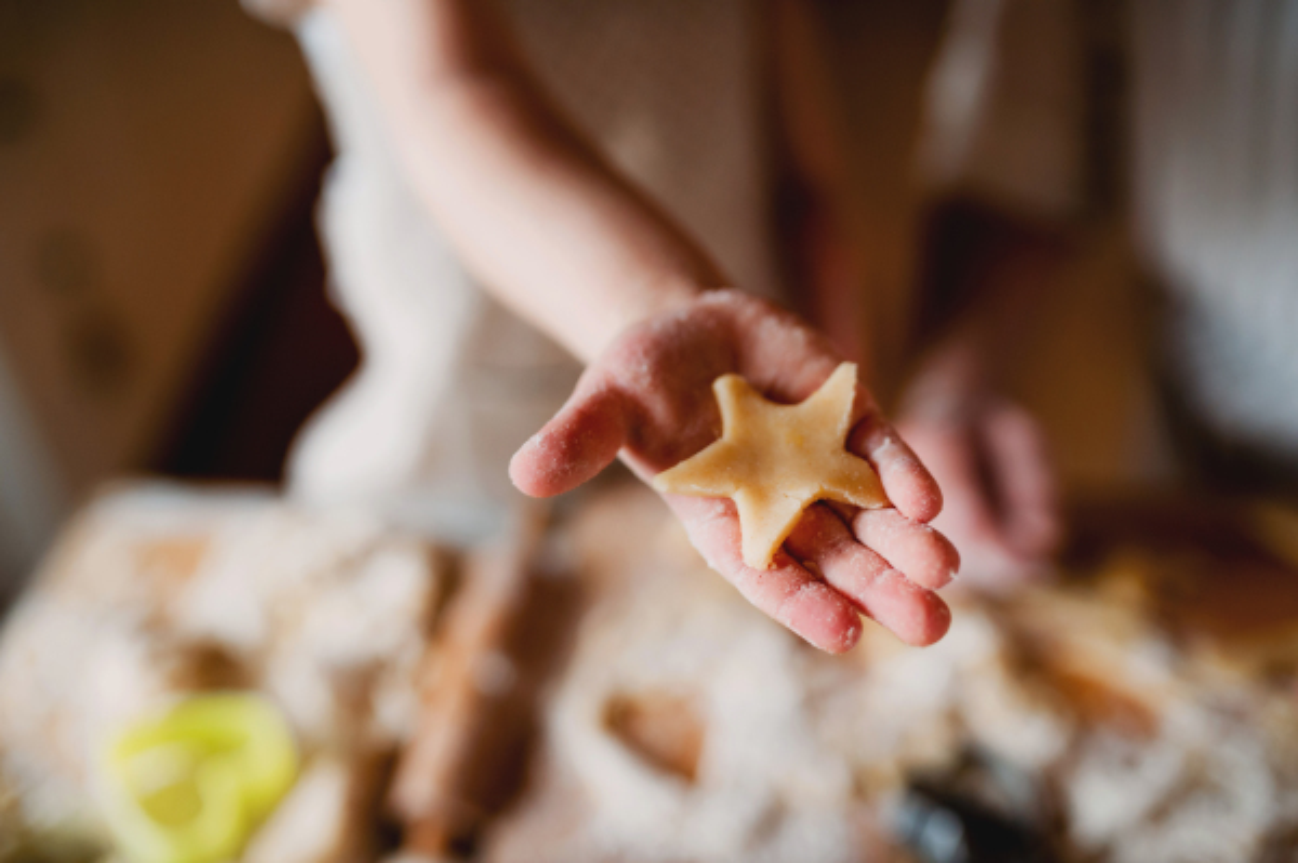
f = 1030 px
1. Before I pick it up, is the star-shaped dough cookie wider than 0.023 meters?
Yes.
2. Range to the star-shaped dough cookie? In metres, please. Reply in plain English.
Along the camera's viewing axis, the star-shaped dough cookie is 0.287 meters out.
